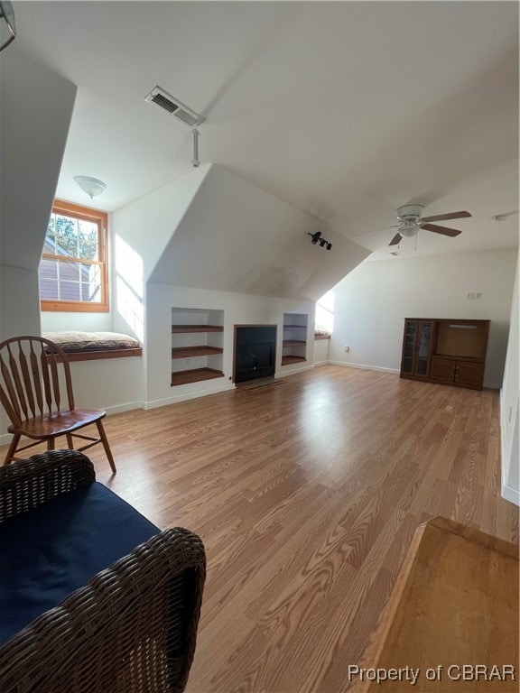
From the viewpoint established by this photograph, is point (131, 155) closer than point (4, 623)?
No

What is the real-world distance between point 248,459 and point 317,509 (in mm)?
740

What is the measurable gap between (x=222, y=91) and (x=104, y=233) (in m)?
2.80

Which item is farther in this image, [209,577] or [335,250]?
[335,250]

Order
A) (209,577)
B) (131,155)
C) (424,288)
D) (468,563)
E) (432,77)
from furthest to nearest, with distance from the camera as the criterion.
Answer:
(424,288), (131,155), (432,77), (209,577), (468,563)

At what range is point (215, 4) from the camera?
123cm

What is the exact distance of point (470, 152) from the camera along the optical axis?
2.23 meters

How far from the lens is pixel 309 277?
512 cm

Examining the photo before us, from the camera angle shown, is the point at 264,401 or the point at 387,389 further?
the point at 387,389

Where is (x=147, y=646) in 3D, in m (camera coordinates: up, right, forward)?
(-0.70, -0.26, 0.64)

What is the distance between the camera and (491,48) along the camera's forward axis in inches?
54.6

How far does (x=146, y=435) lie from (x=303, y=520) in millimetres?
1792

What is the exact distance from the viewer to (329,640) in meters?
1.08

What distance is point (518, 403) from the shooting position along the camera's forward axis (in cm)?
194

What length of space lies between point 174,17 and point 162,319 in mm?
2710

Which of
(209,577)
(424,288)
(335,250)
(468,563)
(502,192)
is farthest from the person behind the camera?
(424,288)

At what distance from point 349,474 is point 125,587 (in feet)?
6.50

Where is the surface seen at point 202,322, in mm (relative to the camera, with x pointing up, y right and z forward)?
(401, -961, 4609)

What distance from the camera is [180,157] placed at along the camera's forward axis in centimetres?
241

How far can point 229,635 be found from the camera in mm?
1088

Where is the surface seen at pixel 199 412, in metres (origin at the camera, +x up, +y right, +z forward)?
(-0.83, -0.77, 3.46)

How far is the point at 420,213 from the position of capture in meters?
3.21

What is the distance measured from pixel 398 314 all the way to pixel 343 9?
5647mm
